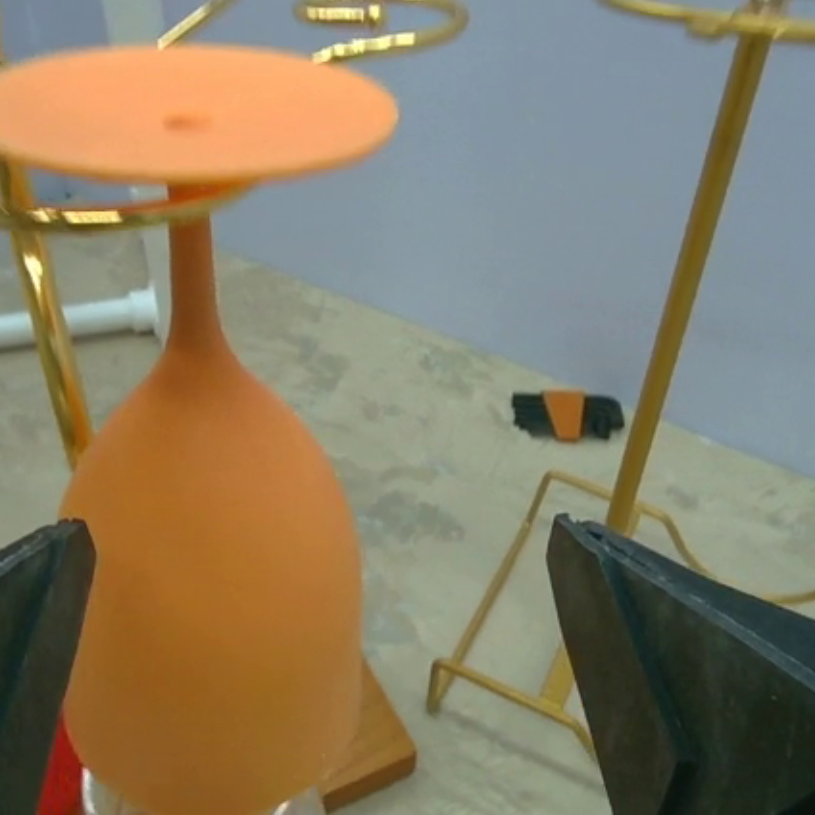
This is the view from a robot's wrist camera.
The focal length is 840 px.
the wooden block at x=381, y=756 horizontal side vs hand	Right
the gold rack post at x=762, y=25 horizontal side vs hand	Right
the wooden block at x=381, y=756 ahead of fingertips along the approach axis	5 cm
the gold rack post at x=762, y=25 along-axis distance ahead of gripper	14 cm
